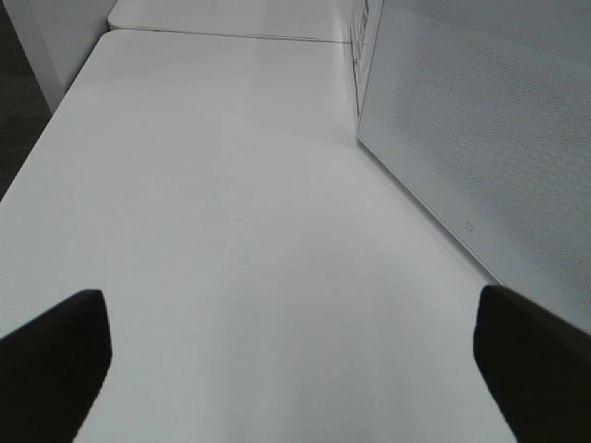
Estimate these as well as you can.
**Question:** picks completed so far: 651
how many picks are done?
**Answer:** 651 picks

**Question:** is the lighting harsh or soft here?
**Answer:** soft and fairly even

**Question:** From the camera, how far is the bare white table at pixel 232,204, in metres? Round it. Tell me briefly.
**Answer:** Somewhere near 0.46 meters.

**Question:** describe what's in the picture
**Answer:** A bare white surface with a large grey panel on the right and two dark gripper fingers at the bottom corners.

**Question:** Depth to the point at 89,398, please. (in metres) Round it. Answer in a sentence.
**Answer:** I'd estimate 0.11 meters.

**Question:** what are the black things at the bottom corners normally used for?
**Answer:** gripping objects

